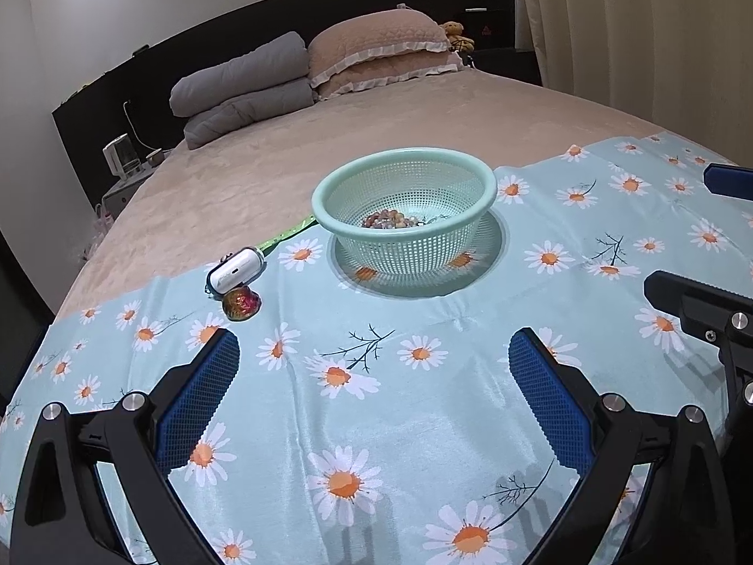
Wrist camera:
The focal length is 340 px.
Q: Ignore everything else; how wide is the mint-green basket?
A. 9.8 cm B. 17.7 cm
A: B
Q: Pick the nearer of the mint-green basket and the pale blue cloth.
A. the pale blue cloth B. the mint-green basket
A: A
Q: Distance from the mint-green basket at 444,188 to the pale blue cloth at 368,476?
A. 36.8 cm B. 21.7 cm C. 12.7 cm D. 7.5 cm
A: A
